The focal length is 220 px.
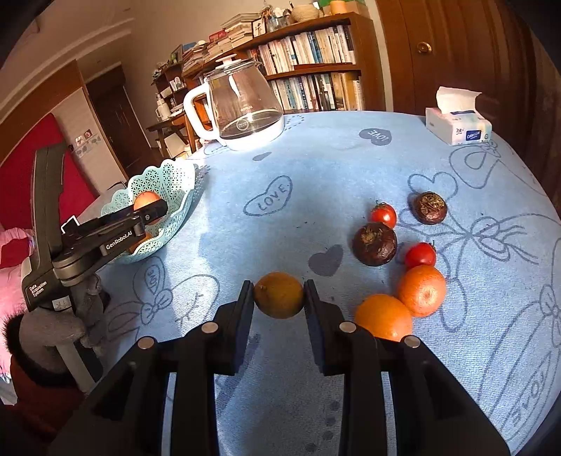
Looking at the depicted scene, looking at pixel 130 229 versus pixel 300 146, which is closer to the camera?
pixel 130 229

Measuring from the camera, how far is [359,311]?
0.434ft

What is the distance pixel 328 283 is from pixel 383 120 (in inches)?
15.19

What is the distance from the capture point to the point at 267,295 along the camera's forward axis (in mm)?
108

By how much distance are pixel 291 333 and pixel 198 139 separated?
2357 mm

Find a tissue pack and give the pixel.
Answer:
(458, 123)

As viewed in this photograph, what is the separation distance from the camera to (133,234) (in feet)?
0.48

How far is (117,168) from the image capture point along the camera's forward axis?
284.3cm

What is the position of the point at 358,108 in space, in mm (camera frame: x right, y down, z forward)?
(396, -607, 901)

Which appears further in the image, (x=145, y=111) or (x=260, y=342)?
(x=145, y=111)

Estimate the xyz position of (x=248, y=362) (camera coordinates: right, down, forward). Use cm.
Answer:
(-2.4, 10.4, 14.7)

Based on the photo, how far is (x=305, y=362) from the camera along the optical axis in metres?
0.14

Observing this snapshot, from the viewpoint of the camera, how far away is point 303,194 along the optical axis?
0.896ft

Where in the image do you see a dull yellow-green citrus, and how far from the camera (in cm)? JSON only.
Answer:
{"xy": [279, 295], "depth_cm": 10.7}

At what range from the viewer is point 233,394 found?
127 mm

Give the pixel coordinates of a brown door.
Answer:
(456, 53)

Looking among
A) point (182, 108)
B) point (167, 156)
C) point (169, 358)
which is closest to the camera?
point (169, 358)

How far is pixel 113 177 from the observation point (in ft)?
9.26

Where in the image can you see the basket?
(182, 196)

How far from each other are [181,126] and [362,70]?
9.151 ft

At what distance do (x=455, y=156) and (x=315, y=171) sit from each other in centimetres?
24.2
